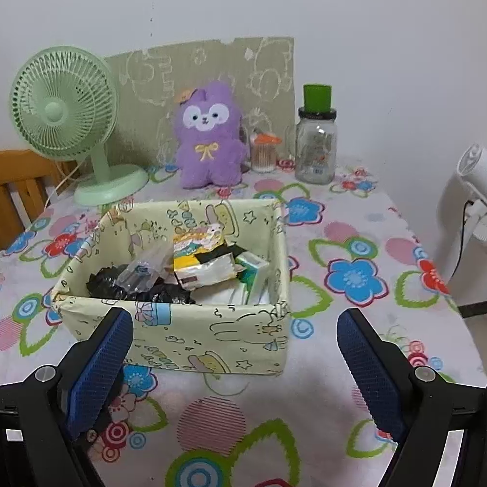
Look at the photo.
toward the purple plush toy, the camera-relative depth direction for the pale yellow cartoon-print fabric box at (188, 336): farther
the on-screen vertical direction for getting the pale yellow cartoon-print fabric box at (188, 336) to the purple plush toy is up
